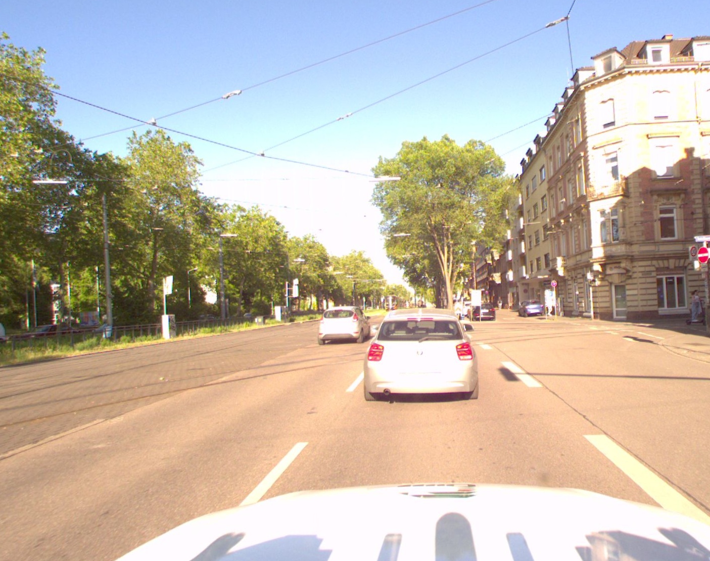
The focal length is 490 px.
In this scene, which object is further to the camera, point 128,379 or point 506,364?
point 128,379

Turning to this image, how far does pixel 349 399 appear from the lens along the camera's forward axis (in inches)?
307

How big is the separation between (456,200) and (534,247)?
13.0m

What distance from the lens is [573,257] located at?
3590cm

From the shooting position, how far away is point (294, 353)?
16.2 m

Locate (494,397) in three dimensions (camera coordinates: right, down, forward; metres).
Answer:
(2.22, 1.81, 7.36)

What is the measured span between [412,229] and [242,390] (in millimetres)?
45321

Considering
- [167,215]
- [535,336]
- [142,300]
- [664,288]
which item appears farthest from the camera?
[167,215]

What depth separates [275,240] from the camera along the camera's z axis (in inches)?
2782

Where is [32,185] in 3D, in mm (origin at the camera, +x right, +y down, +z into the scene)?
(-17536, -5133, 30608)

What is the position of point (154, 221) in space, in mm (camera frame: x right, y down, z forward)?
(-16920, -4977, 46287)

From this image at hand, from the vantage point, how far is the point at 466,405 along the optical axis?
680 cm

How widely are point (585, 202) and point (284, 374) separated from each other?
1127 inches

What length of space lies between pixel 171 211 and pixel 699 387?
47789 mm

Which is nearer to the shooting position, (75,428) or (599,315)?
(75,428)

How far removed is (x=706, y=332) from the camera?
17.0 meters

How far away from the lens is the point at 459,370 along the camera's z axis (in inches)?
258

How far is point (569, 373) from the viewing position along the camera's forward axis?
9.26 metres

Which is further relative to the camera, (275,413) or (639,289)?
(639,289)

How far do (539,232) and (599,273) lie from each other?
58.3 ft

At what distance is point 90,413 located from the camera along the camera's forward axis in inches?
309

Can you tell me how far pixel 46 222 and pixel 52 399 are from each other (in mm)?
30934

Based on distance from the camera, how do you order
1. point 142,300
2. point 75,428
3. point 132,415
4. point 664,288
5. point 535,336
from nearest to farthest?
point 75,428 → point 132,415 → point 535,336 → point 664,288 → point 142,300
